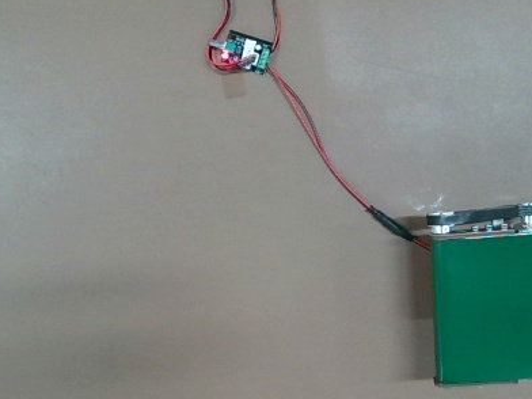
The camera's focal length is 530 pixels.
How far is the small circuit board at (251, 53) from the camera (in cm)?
56.5
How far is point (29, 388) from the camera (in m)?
0.623
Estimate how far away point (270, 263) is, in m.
0.597
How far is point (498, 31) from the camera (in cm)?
55.9
